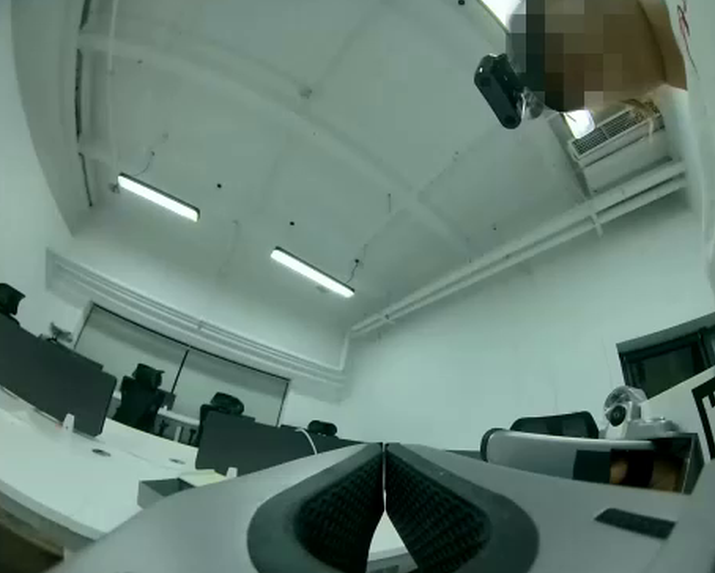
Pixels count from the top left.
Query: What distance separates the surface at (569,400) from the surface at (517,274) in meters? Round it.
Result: approx. 1.5 m
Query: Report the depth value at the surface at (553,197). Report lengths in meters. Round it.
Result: approx. 2.1 m
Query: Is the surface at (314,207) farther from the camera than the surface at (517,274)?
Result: yes
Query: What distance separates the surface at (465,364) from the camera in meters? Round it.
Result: approx. 2.4 m
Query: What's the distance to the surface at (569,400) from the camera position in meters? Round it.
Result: approx. 1.4 m
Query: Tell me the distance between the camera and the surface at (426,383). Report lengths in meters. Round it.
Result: approx. 2.7 m
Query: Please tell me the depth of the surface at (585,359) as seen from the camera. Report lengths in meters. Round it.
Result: approx. 1.4 m
